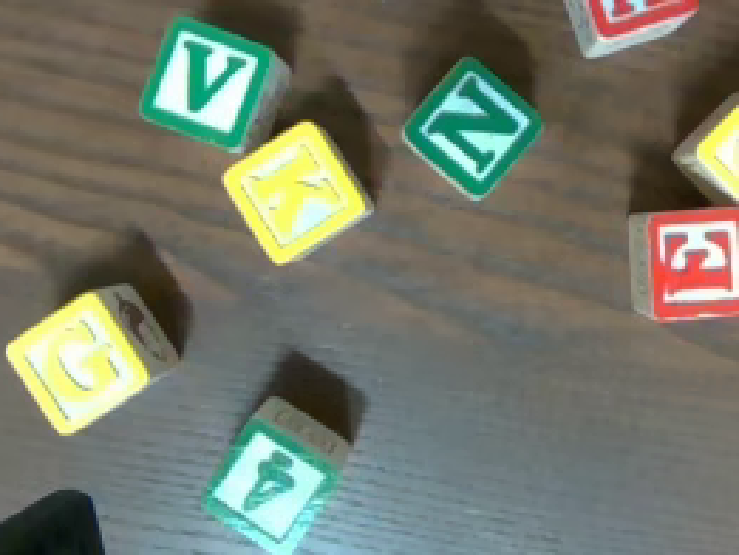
distance camera the spot at 92,80
A. 29.1 cm
B. 57.2 cm
C. 14.9 cm
D. 7.6 cm
A
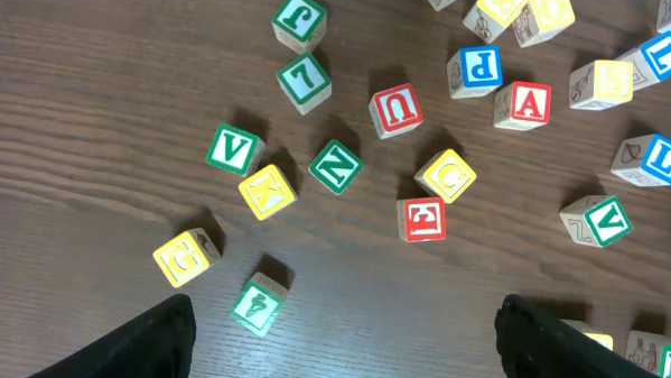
distance camera the spot at 354,291
A. 28.9 cm
B. 53.2 cm
A
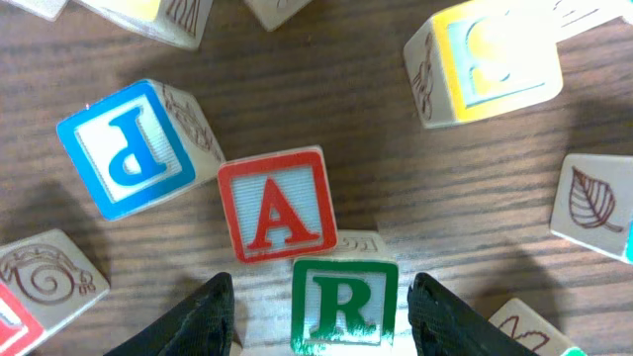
distance camera the spot at 608,84
A. 11.3 cm
B. 24.8 cm
A
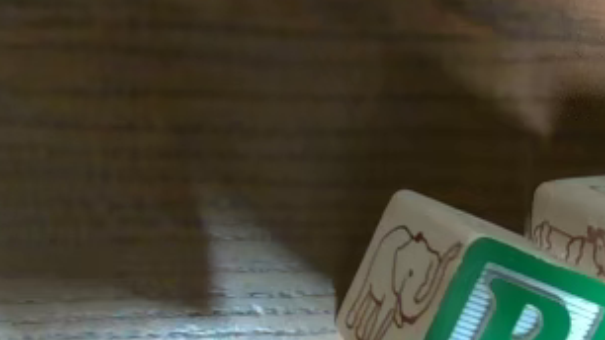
distance camera the spot at 546,232
A. 11.7 cm
B. 4.6 cm
C. 18.6 cm
D. 7.3 cm
A
